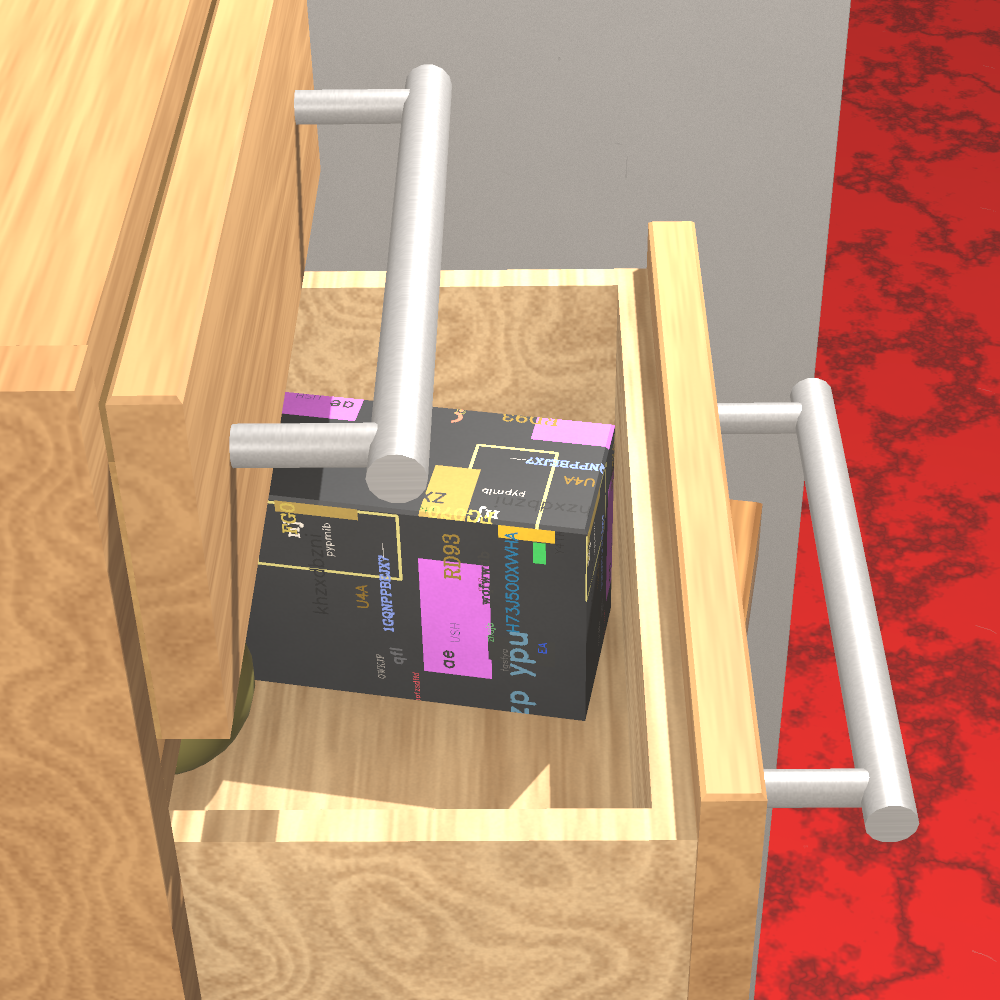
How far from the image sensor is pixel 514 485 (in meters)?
0.461

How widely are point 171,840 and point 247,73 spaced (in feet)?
0.489

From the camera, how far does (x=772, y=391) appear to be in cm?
102.1

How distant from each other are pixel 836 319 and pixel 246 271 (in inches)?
69.00

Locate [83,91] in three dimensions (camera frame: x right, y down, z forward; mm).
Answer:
(-75, -73, 363)

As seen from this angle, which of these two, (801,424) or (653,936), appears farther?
(801,424)

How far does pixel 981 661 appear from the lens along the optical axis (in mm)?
1682

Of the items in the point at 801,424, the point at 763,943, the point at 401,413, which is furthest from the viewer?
the point at 763,943

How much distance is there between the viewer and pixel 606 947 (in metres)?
0.396

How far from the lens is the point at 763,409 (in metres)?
0.515

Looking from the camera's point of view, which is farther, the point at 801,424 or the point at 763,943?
the point at 763,943

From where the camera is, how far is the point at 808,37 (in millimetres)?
900

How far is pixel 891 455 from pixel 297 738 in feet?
4.871

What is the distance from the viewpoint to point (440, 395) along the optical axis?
0.548 m

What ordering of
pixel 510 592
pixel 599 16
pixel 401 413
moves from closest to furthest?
pixel 401 413 < pixel 510 592 < pixel 599 16

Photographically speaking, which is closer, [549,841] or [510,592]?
[549,841]

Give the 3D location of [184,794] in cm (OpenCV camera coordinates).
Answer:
(-7.3, 6.8, 46.9)

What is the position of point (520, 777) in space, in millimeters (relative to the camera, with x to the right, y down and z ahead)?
(5, 65, 471)

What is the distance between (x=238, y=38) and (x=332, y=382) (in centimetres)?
15.0

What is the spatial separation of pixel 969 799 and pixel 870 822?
1.199m

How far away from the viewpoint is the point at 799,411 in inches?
20.27

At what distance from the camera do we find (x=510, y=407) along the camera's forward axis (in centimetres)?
55.1
